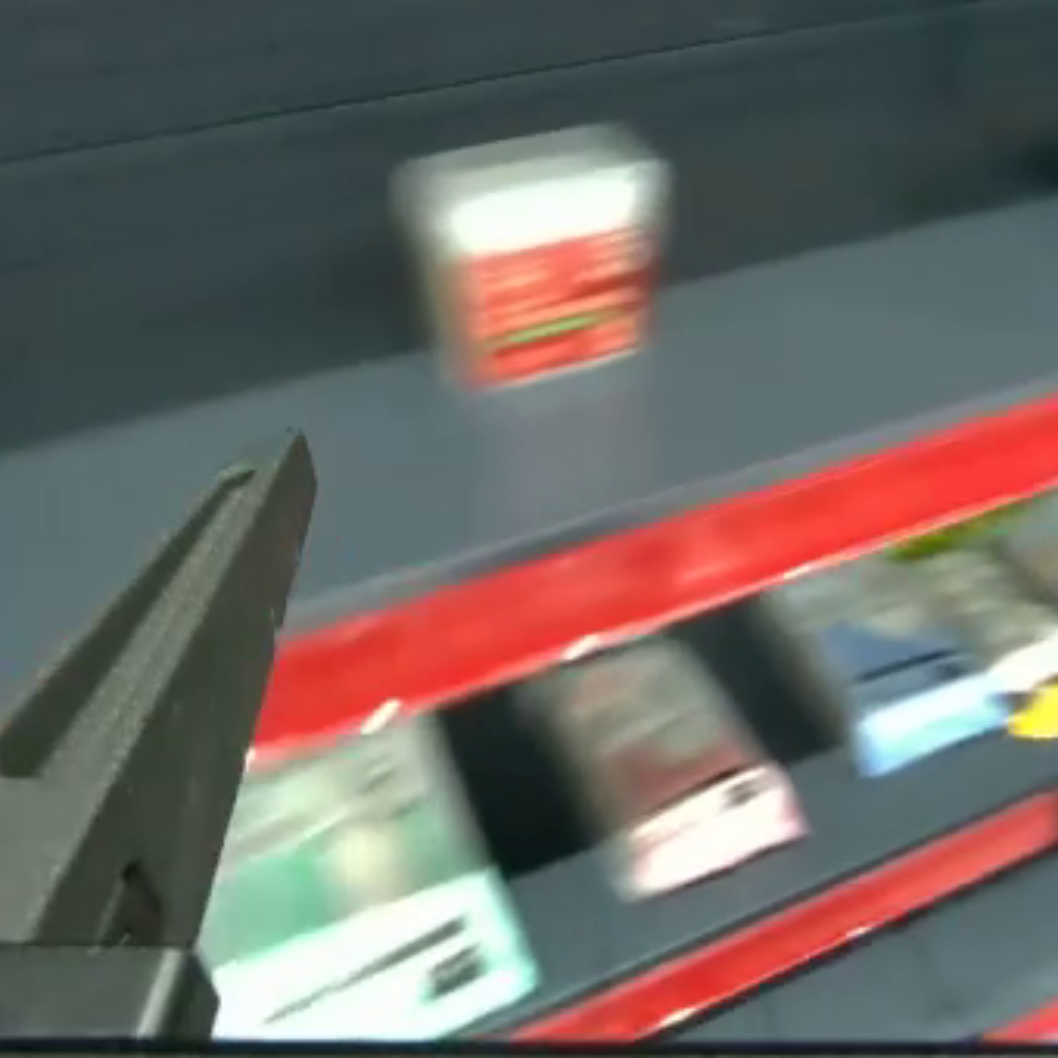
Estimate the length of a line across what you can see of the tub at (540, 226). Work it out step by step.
Physical span ≈ 9.7 cm
Endpoints: (523, 139), (569, 368)
Span in pixels = √((569 - 523)² + (368 - 139)²) = 234 px
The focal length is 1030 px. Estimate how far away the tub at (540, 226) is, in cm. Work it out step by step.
Distance from the camera = focal length × physical span / span in pixels = 1030 × 9.7 / 234 = 42.7 cm
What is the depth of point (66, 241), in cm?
54.3
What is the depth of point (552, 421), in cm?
43.2
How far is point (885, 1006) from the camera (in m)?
1.03
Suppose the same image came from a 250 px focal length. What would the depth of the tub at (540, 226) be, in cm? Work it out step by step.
Distance from the camera = focal length × physical span / span in pixels = 250 × 9.7 / 234 = 10.4 cm
